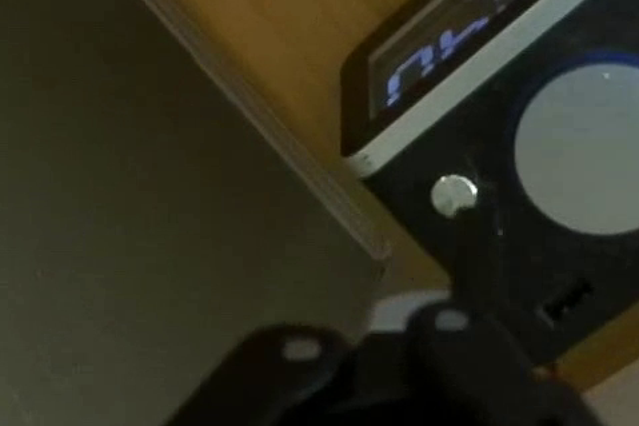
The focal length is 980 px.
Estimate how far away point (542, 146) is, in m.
0.210
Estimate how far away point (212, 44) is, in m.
0.281
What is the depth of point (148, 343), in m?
0.559
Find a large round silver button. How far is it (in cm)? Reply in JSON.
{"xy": [607, 136], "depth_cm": 20.8}
